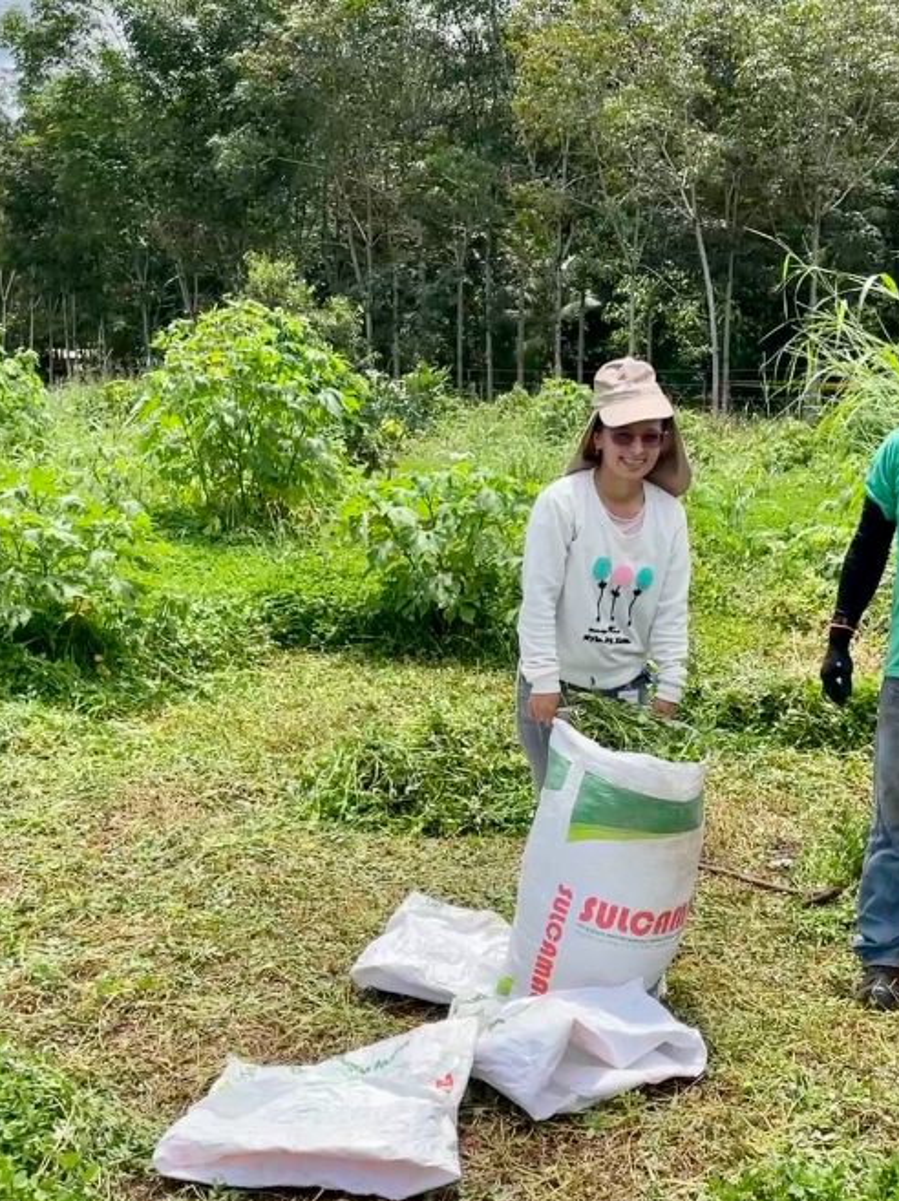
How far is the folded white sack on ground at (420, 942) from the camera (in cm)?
311.3
